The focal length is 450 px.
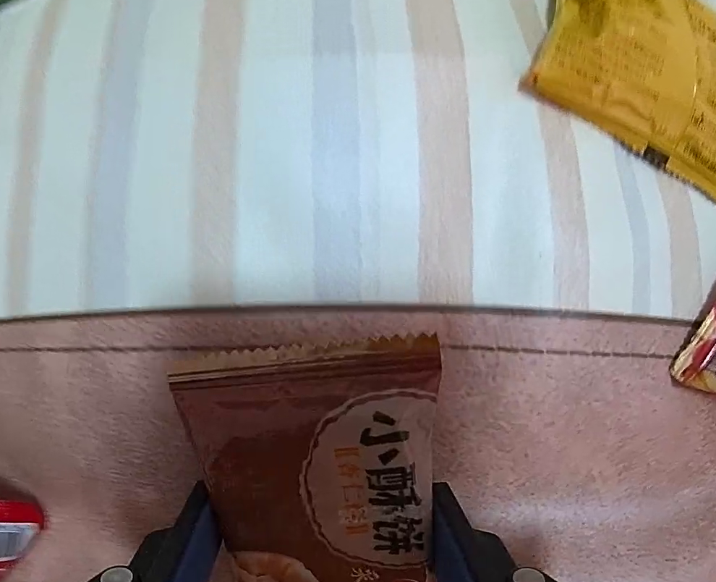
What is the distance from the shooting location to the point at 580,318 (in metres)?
0.120

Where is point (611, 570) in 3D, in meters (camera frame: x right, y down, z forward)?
(0.089, 0.087, 0.110)

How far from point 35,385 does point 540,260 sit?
17.5 cm

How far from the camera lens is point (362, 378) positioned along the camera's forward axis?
0.085 meters

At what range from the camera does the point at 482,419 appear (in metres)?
0.121

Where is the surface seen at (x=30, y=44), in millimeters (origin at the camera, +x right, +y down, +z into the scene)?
(-139, -121, 137)

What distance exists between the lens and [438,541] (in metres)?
0.089

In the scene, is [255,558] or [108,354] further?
[108,354]

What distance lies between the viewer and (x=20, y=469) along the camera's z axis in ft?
0.409

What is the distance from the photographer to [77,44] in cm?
13.5

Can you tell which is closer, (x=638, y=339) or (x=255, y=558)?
(x=255, y=558)

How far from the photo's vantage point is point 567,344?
0.120 meters

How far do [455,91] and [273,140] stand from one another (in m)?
0.057

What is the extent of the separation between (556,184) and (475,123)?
0.030 meters

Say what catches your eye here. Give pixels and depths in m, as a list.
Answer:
- brown biscuit packet (324, 486): 0.089 m
- yellow packet (635, 66): 0.119 m

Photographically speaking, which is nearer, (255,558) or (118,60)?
(255,558)

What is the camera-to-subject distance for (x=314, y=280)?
0.126 meters

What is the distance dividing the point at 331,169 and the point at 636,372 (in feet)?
0.362
